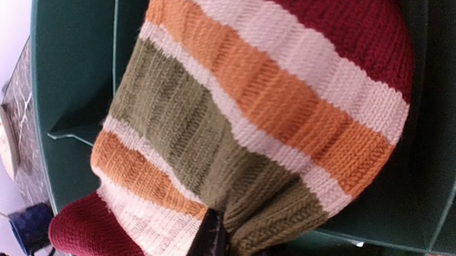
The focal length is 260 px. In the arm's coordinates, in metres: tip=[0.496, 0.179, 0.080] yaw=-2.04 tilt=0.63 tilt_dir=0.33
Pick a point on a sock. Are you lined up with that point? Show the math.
Sock: at (261, 102)
Where the gripper would land if lowered vertically: (240, 205)
Gap right in the image ≈ 0.011 m
Gap up in the image ≈ 0.034 m
Image right, in the arm's axes = (cos(yaw), sin(yaw)) = (cos(-2.04), sin(-2.04)) = (-0.452, -0.892)
Image up, in the arm's axes = (-sin(yaw), cos(yaw)) = (0.892, -0.452)
Move = gap right · image right + gap up · image up = 0.011 · (-0.452, -0.892) + 0.034 · (0.892, -0.452) = (0.025, -0.025) m
Goal = tip + move = (0.496, 0.179) + (0.025, -0.025) = (0.521, 0.154) m
Length of the move = √(0.025² + (-0.025)²) = 0.035 m
Lined up (within 0.02 m)? 0.035 ≥ 0.02, so no
